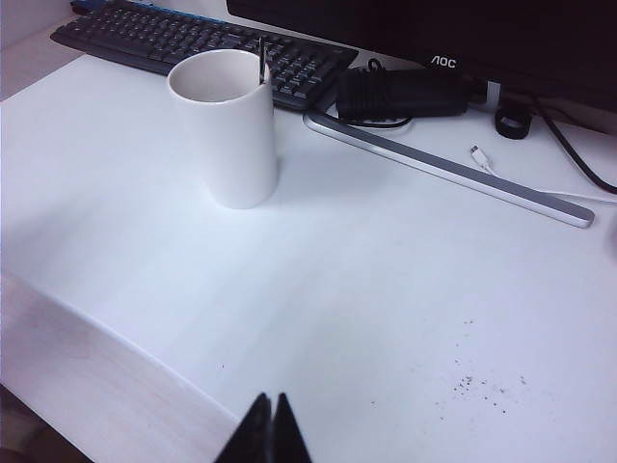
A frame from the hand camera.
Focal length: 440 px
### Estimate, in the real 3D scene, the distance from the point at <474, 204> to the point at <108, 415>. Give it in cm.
36.0 cm

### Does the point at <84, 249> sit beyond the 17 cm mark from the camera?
yes

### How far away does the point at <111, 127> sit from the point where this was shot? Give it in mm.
521 mm

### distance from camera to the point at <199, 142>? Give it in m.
0.374 m

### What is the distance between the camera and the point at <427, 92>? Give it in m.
0.497 m

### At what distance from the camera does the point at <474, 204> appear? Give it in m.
0.423 m

